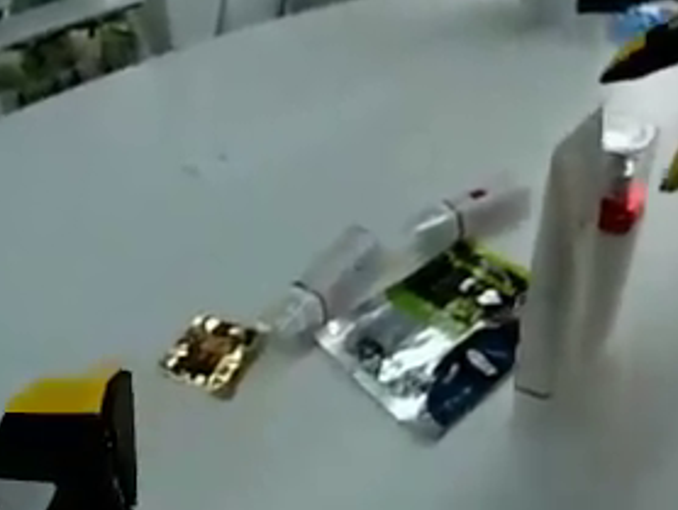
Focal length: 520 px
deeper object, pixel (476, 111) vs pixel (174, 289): Pixel (476, 111).
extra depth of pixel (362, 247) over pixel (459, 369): 8 centimetres.
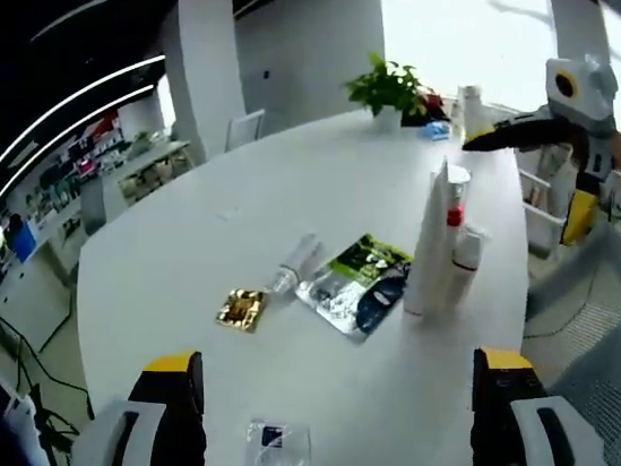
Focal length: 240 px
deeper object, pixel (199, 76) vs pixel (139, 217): Pixel (199, 76).
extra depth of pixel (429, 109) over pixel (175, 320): 88 centimetres.
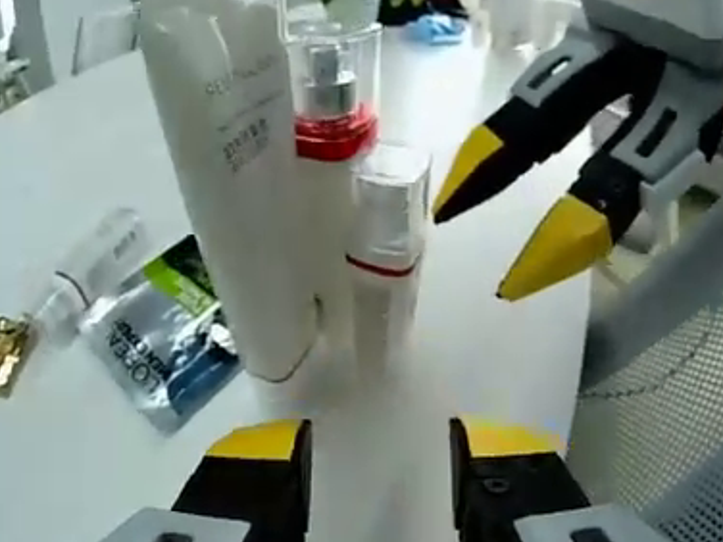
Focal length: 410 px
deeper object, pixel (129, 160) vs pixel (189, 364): Pixel (129, 160).
